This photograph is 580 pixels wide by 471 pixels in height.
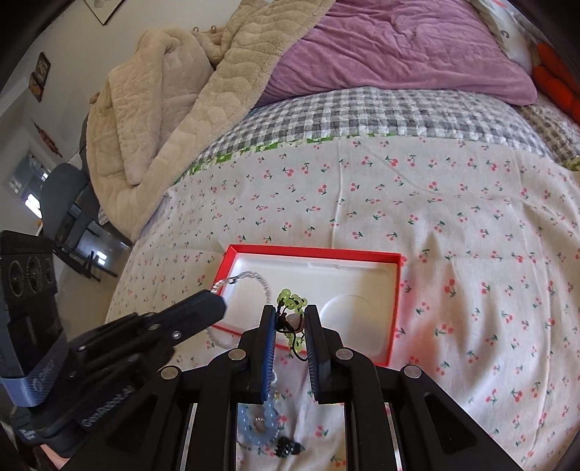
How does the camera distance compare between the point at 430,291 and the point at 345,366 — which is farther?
the point at 430,291

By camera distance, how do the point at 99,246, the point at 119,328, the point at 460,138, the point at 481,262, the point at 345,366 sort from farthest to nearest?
the point at 99,246 > the point at 460,138 > the point at 481,262 > the point at 119,328 > the point at 345,366

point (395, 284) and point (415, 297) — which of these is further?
point (415, 297)

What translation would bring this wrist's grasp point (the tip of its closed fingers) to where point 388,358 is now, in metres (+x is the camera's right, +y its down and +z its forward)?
(0.069, 0.039, 0.008)

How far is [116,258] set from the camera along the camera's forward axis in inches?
77.82

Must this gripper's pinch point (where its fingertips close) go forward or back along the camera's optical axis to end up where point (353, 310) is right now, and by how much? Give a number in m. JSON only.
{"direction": "forward", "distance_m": 0.053}

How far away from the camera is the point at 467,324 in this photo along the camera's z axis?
15.1 cm

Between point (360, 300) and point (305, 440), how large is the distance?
0.490ft

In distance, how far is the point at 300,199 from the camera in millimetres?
314

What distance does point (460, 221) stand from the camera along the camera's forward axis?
195 millimetres

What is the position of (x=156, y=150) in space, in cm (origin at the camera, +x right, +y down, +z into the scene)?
(-42.0, -32.6, 55.3)

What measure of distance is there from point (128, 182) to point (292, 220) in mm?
636

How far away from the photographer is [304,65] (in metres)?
0.388

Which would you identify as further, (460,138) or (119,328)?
(460,138)

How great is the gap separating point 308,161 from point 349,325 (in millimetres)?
247

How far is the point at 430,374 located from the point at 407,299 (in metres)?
0.080

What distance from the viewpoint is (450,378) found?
131mm

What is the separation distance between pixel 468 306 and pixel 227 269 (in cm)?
25.5

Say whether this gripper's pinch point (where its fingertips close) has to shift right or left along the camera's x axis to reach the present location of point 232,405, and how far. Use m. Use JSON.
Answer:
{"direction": "left", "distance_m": 0.019}

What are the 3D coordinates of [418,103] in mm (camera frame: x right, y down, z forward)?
(232, -275, 287)

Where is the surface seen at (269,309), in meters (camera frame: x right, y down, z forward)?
(-0.011, 0.029, 0.114)

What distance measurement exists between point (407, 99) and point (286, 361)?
1.554 feet

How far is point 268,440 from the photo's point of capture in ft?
0.556

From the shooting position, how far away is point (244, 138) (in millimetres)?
401

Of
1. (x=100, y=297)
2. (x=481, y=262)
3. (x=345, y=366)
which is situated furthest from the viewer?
(x=100, y=297)

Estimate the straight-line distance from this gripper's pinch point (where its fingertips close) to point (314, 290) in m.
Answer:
0.079

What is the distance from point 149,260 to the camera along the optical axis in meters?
0.408
